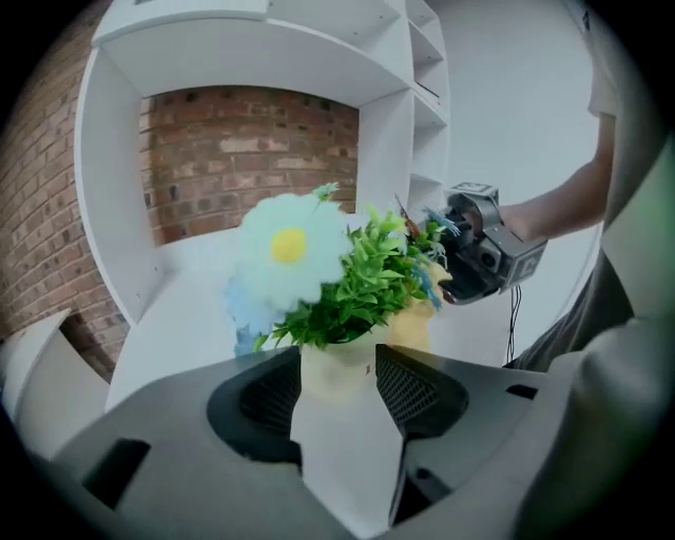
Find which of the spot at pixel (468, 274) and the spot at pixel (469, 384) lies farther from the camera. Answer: the spot at pixel (468, 274)
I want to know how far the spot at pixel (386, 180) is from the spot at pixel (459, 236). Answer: 15.5 inches
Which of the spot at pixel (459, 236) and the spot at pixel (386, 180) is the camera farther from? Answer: the spot at pixel (386, 180)
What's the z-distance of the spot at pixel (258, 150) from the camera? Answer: 16.2 inches
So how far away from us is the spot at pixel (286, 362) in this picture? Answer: 2.9 inches
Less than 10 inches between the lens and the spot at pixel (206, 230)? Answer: no
